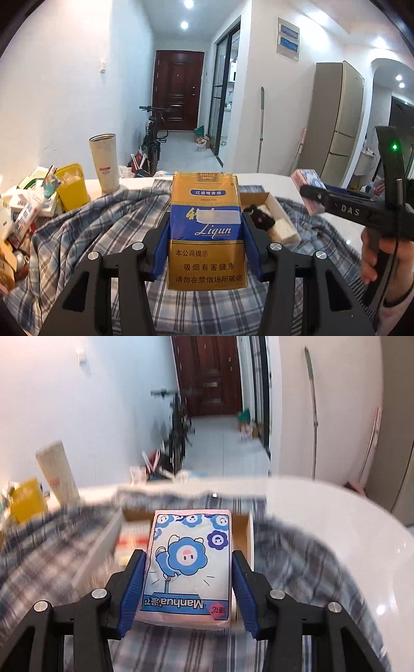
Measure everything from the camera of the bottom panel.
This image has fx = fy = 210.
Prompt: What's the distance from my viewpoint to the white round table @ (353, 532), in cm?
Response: 32.9

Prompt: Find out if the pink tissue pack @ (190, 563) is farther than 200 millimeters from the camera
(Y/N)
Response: N

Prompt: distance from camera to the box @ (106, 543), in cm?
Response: 31.5

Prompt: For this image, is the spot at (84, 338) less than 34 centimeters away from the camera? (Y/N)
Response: N

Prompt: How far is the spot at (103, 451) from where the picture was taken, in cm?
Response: 128.4

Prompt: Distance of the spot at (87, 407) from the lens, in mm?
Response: 1047

